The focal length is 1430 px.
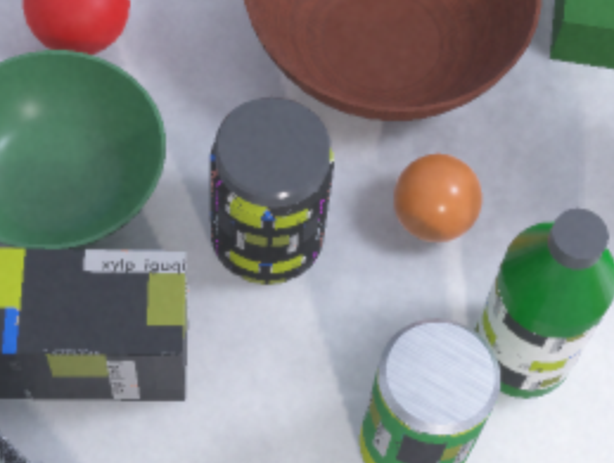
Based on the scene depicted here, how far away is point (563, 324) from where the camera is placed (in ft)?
2.56

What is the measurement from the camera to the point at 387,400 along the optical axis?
75.0 cm

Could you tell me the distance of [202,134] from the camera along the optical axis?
0.95 meters

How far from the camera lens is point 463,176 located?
0.89m

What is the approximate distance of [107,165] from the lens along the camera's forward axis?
934mm

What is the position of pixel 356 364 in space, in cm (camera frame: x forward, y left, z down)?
(88.6, -3.1, 8.3)

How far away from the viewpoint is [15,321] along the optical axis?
31.71 inches

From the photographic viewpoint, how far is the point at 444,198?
2.891 ft

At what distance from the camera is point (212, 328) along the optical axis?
89.2 centimetres
